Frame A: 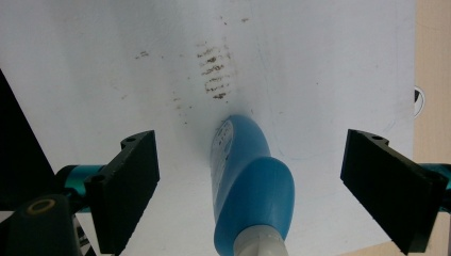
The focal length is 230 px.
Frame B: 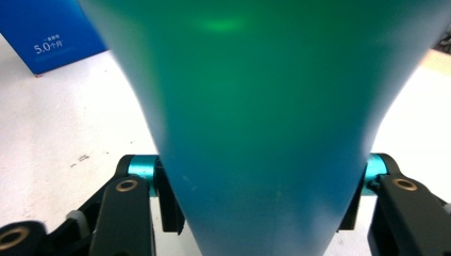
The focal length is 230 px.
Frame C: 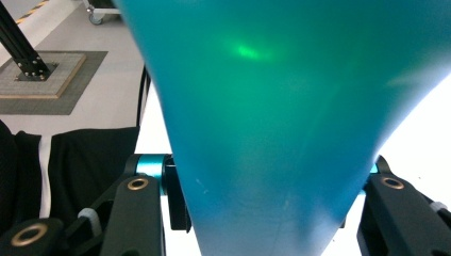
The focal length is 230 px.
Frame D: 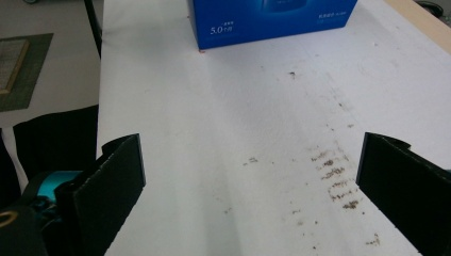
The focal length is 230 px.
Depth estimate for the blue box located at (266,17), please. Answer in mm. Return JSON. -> {"value_mm": 327}
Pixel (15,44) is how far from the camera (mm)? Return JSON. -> {"value_mm": 1497}
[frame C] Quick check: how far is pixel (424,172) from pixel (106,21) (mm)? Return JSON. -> {"value_mm": 2452}
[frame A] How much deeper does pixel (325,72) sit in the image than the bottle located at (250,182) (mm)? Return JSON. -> {"value_mm": 140}
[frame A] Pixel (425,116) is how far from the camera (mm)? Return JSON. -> {"value_mm": 348}
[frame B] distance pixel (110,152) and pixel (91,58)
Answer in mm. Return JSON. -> {"value_mm": 198}
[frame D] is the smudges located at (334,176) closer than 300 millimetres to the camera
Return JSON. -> {"value": true}
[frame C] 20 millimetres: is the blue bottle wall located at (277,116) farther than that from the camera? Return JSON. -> {"value": true}
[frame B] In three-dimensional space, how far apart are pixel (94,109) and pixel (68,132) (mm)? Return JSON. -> {"value_mm": 36}
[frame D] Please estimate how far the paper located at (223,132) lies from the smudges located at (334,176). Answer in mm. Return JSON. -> {"value_mm": 126}
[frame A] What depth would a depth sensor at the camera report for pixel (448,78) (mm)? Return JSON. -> {"value_mm": 336}
